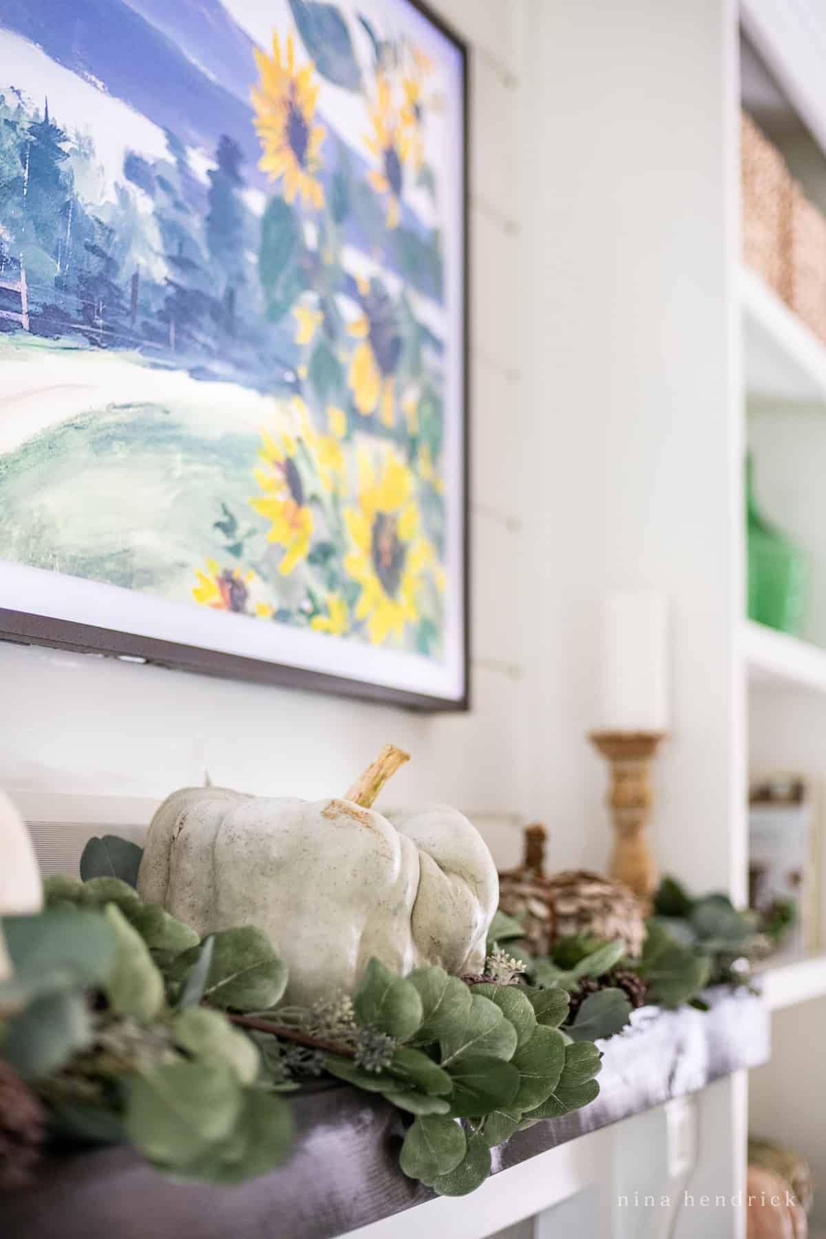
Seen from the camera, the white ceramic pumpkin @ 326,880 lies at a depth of 1.35 m.
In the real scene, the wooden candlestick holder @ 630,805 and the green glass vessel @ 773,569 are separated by 0.46 m, point to point.
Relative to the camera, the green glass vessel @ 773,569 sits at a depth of 2.37 m.
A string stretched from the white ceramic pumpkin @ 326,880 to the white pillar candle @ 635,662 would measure 0.78 m.
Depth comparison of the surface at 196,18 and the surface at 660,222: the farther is the surface at 660,222.
